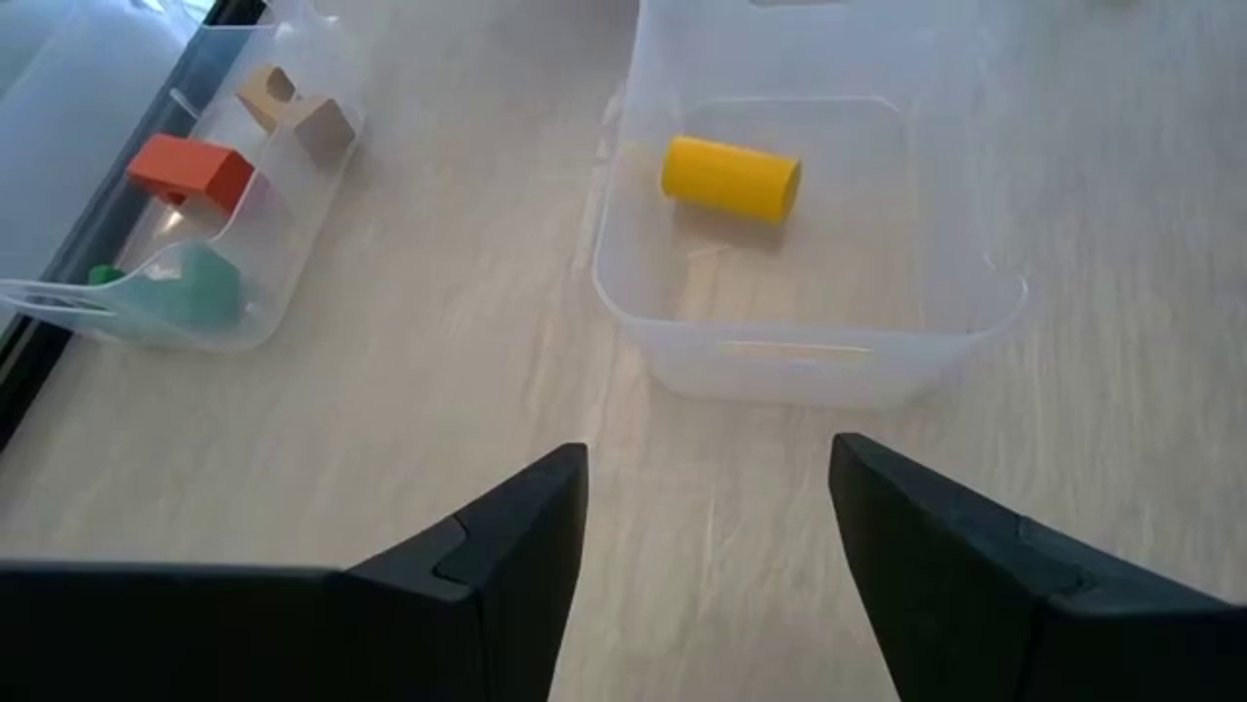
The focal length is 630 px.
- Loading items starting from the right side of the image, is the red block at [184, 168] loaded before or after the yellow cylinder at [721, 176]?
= after
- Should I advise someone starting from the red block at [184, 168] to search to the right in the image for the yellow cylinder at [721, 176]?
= yes
